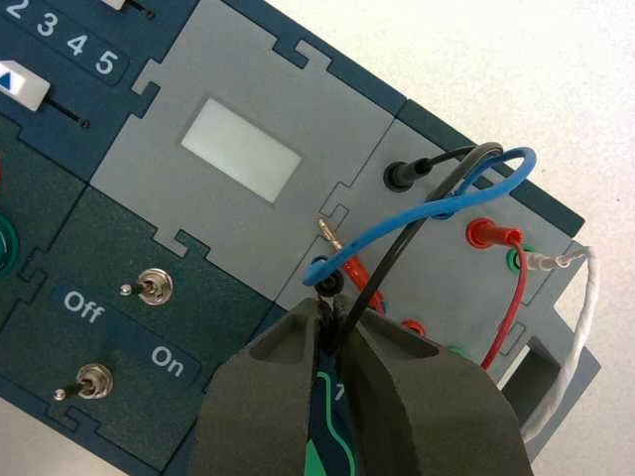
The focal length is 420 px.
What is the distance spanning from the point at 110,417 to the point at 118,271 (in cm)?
7.1

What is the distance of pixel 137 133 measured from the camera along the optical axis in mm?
184

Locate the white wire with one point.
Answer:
[591,298]

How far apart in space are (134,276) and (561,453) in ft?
1.004

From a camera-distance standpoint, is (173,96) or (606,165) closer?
(173,96)

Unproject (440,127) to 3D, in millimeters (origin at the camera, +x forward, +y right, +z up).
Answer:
(190, 54, 49)

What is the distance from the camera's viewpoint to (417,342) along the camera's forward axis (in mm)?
98

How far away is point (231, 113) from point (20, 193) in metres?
0.102

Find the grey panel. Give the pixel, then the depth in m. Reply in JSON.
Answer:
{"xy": [212, 228], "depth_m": 0.189}

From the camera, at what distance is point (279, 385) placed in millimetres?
78

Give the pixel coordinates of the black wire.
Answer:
(405, 239)

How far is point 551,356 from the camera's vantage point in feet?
0.664

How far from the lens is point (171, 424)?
0.196 metres

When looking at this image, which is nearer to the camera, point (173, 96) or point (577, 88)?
point (173, 96)

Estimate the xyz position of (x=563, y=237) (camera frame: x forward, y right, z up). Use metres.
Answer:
(0.197, 0.112, 0.000)

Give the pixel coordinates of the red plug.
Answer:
(361, 283)

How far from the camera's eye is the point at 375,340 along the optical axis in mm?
100

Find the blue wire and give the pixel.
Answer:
(421, 210)

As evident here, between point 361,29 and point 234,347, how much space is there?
8.21 inches

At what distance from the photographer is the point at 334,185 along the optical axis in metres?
0.190

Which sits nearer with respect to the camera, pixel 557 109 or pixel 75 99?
pixel 75 99

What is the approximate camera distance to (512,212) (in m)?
0.195
